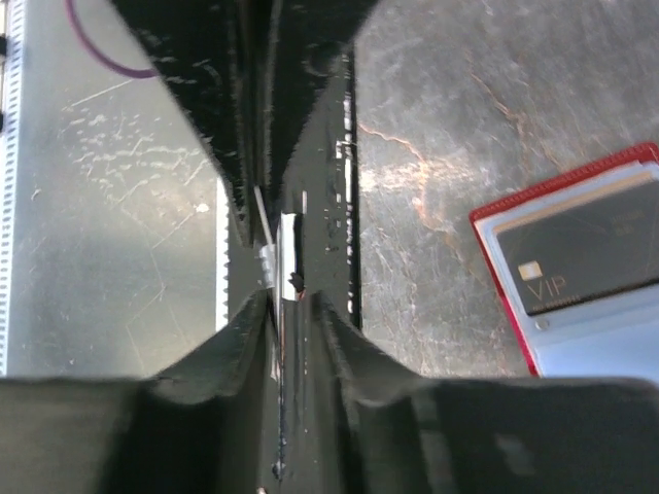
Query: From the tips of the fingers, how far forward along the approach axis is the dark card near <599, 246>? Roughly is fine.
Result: 7 centimeters
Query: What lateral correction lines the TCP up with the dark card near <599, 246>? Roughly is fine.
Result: right: 17 centimeters
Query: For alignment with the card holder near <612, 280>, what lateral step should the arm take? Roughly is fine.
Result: right: 18 centimeters
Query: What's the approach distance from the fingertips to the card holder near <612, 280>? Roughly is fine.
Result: 6 centimeters
